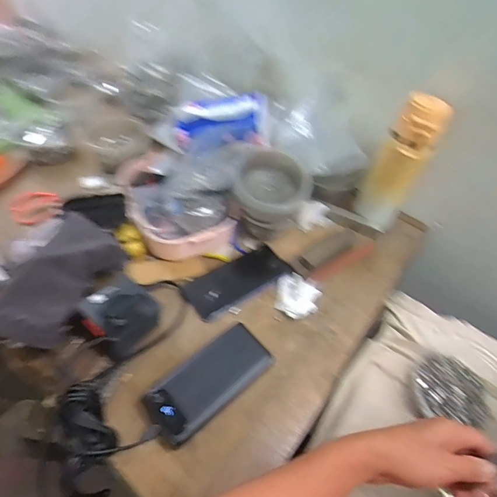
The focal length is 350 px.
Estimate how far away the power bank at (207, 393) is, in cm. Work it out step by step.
Edge pixels: (159, 435), (263, 346)
Real size ≈ 17.0 cm
Apparent size = sqrt((263 - 159)^2 + (435 - 346)^2) = 137 px
Distance from the camera = focal length * real size / apparent size = 350 * 17.0 / 137 = 43.4 cm
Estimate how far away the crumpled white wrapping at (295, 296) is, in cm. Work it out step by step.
Edge pixels: (276, 294), (322, 294)
Real size ≈ 6.9 cm
Apparent size = 322 - 276 = 46 px
Distance from the camera = focal length * real size / apparent size = 350 * 6.9 / 46 = 52.5 cm
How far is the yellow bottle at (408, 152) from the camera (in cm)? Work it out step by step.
Edge pixels: (437, 97), (367, 222)
Real size ≈ 23.4 cm
Apparent size = sqrt((437 - 367)^2 + (222 - 97)^2) = 143 px
Distance from the camera = focal length * real size / apparent size = 350 * 23.4 / 143 = 57.3 cm
